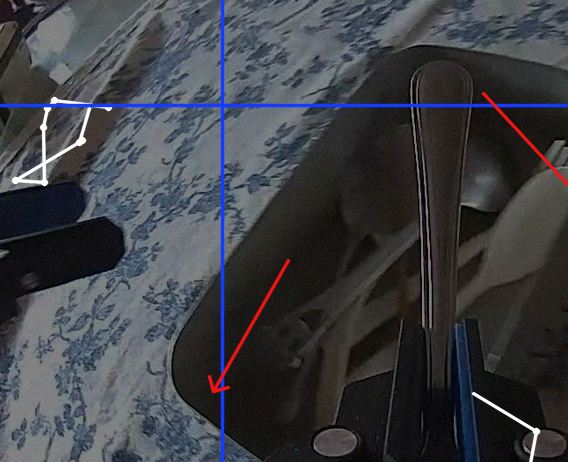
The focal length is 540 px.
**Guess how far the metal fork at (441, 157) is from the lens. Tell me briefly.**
14.1 cm, roughly.

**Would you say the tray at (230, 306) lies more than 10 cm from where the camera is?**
Yes.

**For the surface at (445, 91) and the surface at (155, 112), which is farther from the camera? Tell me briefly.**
Probably the surface at (155, 112).

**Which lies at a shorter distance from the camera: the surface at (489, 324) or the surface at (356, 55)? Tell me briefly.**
Closer: the surface at (489, 324)

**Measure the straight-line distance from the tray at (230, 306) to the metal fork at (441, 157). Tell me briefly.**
~12.6 cm

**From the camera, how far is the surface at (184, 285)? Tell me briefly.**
Its depth is about 31.0 cm.

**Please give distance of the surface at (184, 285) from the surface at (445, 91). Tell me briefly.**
About 20.4 cm apart.

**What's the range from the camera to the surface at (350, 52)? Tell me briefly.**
Depth: 37.0 cm.

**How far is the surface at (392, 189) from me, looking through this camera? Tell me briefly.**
26.5 cm, roughly.

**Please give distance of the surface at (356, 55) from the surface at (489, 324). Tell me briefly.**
Roughly 22.3 cm in a straight line.

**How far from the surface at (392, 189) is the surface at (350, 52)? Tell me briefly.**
Somewhere around 15.0 cm.

